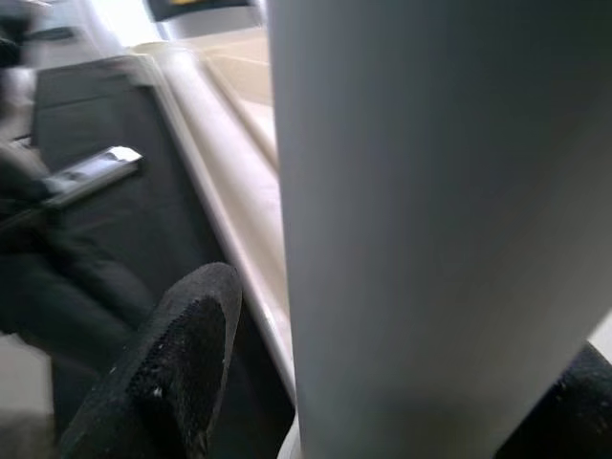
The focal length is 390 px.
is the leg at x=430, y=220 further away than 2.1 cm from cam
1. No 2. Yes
2
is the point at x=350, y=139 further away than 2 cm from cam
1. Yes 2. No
1
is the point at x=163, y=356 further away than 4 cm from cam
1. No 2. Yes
2
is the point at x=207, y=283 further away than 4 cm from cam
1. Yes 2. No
1
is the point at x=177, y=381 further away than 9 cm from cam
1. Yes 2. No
2
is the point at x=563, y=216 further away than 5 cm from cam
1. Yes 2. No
2
